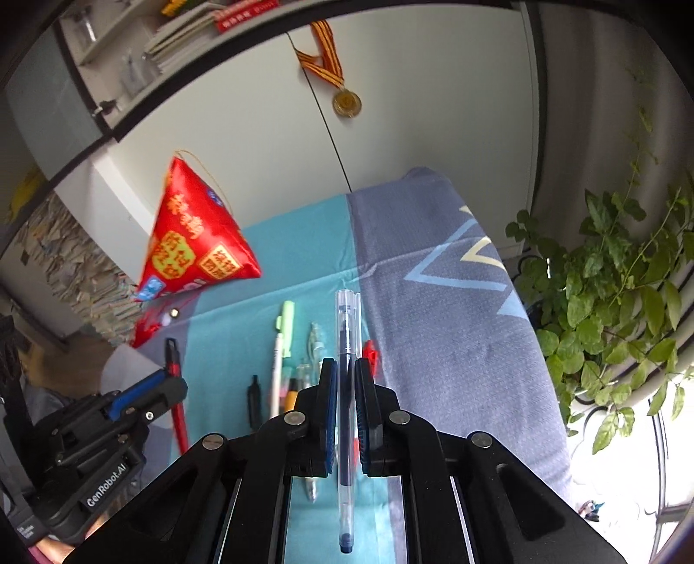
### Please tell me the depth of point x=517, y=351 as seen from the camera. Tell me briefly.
Close to 19.6 centimetres.

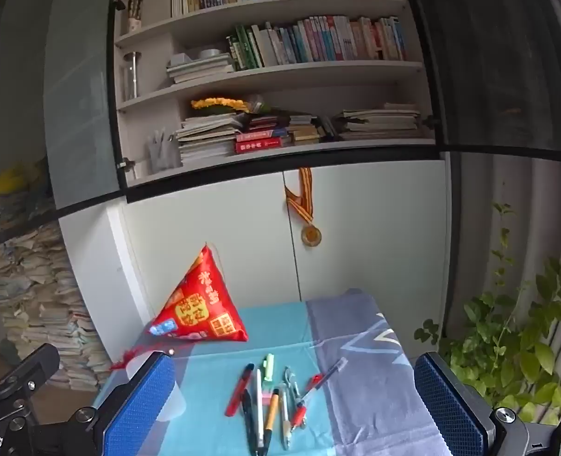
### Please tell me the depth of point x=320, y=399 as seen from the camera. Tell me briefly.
Close to 37.3 centimetres.

